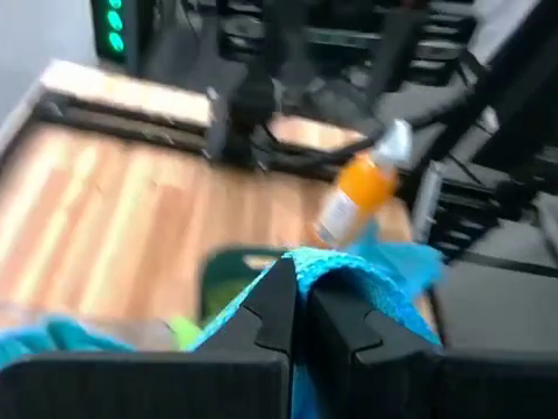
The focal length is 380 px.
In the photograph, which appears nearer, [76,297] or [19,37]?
[76,297]

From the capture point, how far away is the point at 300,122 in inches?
33.45

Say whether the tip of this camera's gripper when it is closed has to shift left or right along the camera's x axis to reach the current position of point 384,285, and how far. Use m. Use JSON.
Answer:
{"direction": "right", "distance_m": 0.020}

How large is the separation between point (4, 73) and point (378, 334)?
2.470 metres

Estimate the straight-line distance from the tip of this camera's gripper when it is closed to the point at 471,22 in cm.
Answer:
24.4

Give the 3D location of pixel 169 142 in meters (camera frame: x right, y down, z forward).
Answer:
(-0.210, -0.127, 0.710)

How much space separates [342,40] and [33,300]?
49.0 centimetres

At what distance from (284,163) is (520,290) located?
1.788 meters

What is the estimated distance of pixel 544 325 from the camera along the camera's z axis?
1.855m

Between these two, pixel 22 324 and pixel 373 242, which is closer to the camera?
pixel 22 324

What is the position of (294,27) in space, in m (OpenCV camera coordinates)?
(0.010, -0.123, 0.255)

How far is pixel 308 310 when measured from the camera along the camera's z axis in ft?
0.289

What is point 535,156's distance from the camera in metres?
0.752

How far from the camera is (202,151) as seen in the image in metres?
0.721

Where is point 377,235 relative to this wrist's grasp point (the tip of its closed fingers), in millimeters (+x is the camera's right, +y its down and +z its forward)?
(171, 28, 580)

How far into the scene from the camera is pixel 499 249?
2085 mm

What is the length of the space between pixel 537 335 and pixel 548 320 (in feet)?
0.430

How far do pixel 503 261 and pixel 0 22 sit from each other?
3179 mm

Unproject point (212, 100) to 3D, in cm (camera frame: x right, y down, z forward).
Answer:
(-13.8, -22.3, 77.0)

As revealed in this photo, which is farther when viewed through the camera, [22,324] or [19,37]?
[19,37]

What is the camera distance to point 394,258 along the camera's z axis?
66.7 centimetres

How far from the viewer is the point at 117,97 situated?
742mm

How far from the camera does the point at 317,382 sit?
0.083m

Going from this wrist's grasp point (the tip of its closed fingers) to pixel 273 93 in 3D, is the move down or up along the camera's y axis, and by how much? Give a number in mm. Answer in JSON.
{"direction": "up", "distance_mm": 211}

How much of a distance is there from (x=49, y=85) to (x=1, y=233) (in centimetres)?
32.6

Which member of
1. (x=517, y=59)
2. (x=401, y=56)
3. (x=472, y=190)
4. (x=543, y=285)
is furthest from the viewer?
(x=543, y=285)

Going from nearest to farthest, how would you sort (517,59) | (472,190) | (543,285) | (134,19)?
(517,59)
(472,190)
(134,19)
(543,285)
